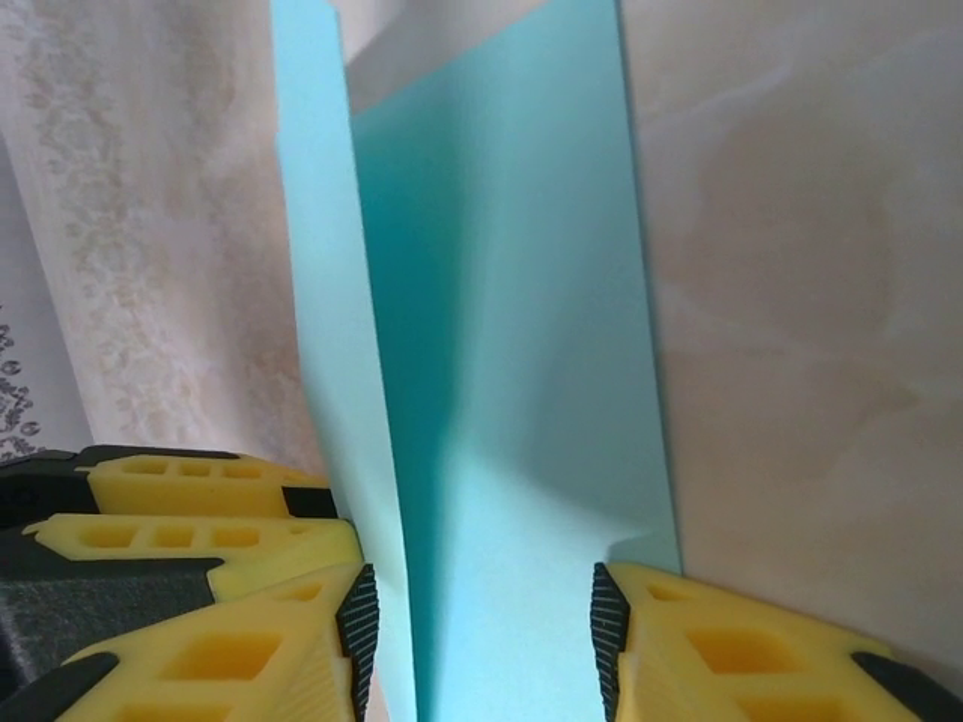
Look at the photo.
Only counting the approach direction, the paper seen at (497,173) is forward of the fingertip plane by 28 millimeters.
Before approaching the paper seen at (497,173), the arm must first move 2 millimeters to the right and 59 millimeters up.
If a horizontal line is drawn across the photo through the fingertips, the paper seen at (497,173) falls above it.
